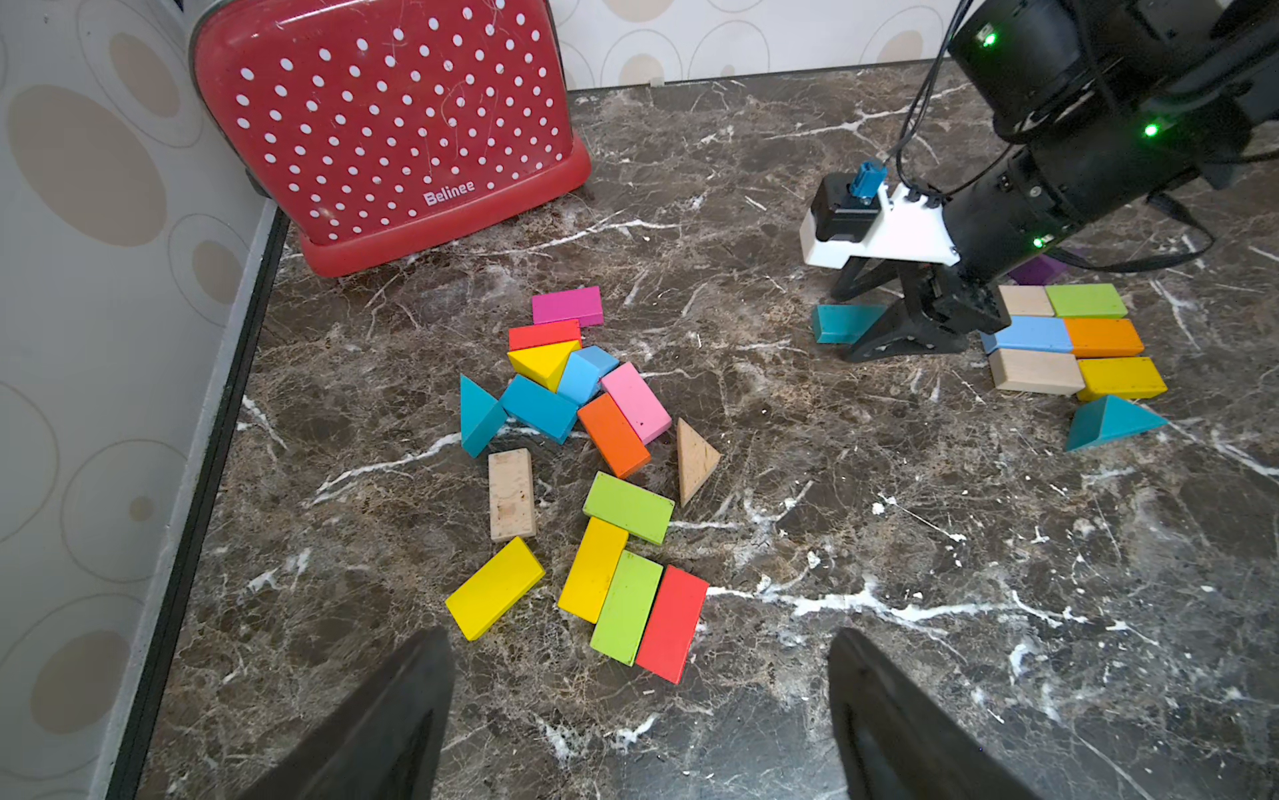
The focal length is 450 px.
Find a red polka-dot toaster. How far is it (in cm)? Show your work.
Position in the image: (388, 112)
Edges: (238, 151), (560, 64)
Apparent size = √((560 − 238)² + (151 − 64)²) = 334 px
Physical size ≈ 24.1 cm
Distance from the camera = focal length × physical size / apparent size = 450 × 24.1 / 334 = 32.5 cm
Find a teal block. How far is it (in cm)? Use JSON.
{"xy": [1108, 421], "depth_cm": 32.3}
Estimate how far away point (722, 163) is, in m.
0.478
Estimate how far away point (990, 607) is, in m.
0.303
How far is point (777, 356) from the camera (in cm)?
38.2
